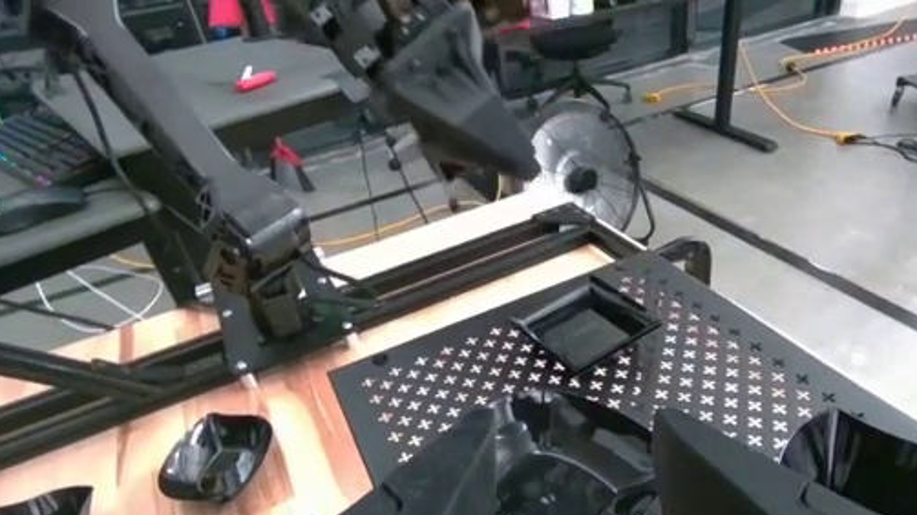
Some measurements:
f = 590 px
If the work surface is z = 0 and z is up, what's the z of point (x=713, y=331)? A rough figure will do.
~151 mm

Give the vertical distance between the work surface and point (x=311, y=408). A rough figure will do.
~0 mm

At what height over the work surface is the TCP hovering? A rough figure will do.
~289 mm

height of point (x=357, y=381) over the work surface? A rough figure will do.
~152 mm

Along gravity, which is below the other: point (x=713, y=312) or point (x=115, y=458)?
Point (x=115, y=458)

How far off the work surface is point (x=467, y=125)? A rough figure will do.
~269 mm

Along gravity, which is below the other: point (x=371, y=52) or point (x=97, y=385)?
Point (x=97, y=385)

